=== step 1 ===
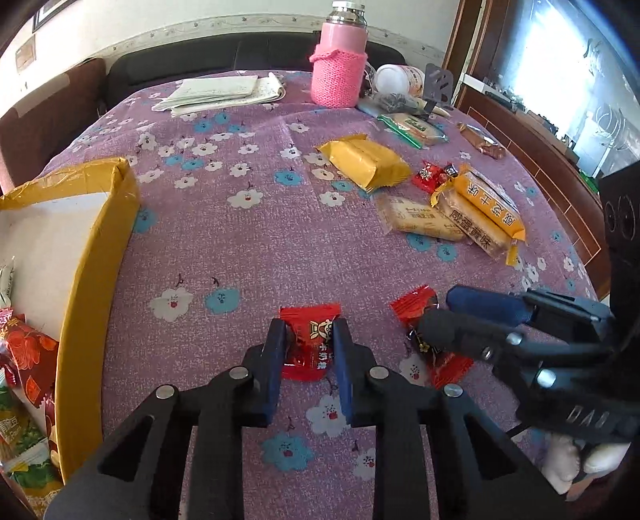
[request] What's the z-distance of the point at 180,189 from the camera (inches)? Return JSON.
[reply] {"answer_in": 7.2}
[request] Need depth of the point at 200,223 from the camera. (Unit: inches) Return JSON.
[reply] {"answer_in": 6.4}
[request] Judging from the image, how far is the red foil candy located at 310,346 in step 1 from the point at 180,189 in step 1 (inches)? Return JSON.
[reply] {"answer_in": 6.5}
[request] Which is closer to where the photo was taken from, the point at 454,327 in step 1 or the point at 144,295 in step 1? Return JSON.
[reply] {"answer": "point at 454,327 in step 1"}
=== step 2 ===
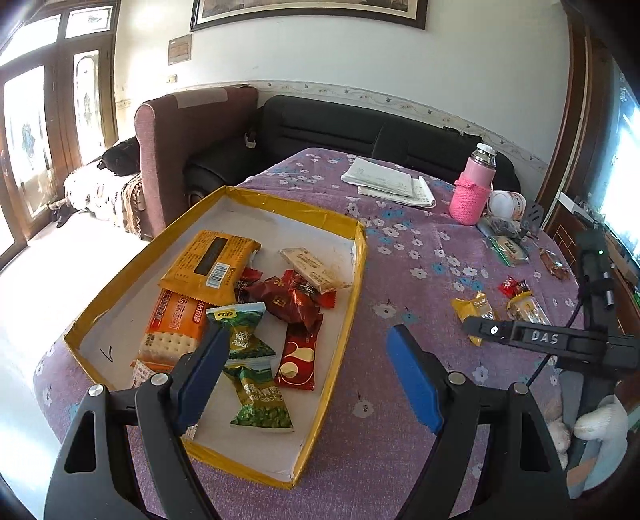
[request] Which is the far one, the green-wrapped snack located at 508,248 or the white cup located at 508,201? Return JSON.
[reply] {"answer": "white cup"}
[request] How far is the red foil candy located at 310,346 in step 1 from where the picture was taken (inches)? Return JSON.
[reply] {"answer_in": 4.4}
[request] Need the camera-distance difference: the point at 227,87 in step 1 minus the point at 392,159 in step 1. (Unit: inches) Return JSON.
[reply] {"answer_in": 6.0}
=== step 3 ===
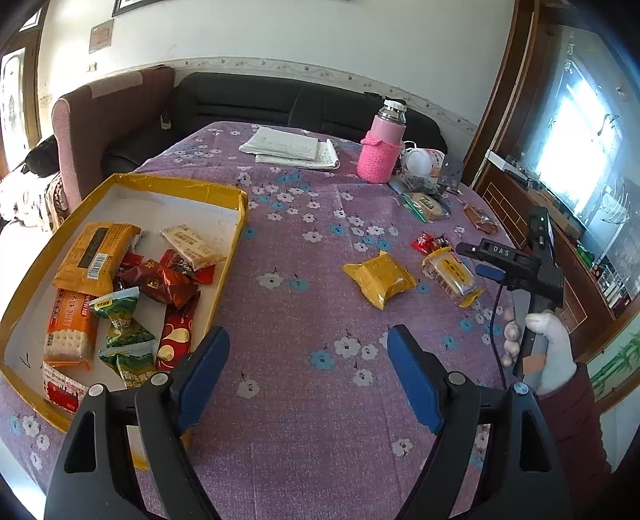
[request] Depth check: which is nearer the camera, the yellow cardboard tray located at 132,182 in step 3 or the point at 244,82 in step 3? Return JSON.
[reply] {"answer": "yellow cardboard tray located at 132,182 in step 3"}
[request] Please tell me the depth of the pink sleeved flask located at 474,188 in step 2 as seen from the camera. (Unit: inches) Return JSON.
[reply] {"answer_in": 16.0}
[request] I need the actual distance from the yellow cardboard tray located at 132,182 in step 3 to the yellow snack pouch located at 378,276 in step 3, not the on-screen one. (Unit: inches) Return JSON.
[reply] {"answer_in": 14.1}
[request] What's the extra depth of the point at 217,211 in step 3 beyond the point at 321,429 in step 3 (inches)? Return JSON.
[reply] {"answer_in": 5.8}
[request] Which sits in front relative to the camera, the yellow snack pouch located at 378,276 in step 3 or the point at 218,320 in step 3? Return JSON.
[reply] {"answer": "point at 218,320 in step 3"}
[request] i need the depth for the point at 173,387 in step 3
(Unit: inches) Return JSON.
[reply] {"answer_in": 2.6}
